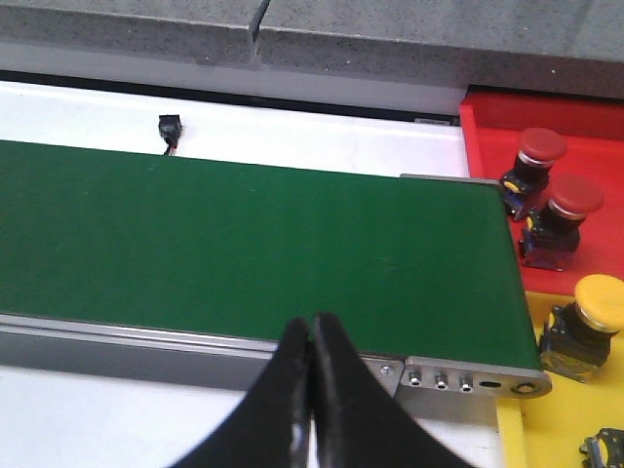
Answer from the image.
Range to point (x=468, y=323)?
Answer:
285 mm.
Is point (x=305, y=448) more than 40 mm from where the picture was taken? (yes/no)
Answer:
Yes.
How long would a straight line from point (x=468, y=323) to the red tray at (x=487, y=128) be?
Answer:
306 mm.
